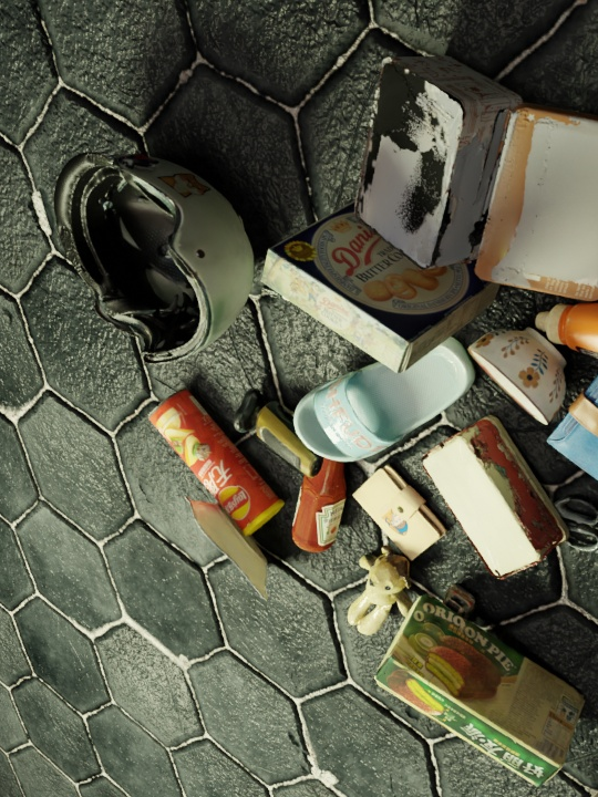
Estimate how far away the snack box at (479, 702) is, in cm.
123.0
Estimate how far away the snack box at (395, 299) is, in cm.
103.9
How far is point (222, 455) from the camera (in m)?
1.37
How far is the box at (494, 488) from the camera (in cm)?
113.9
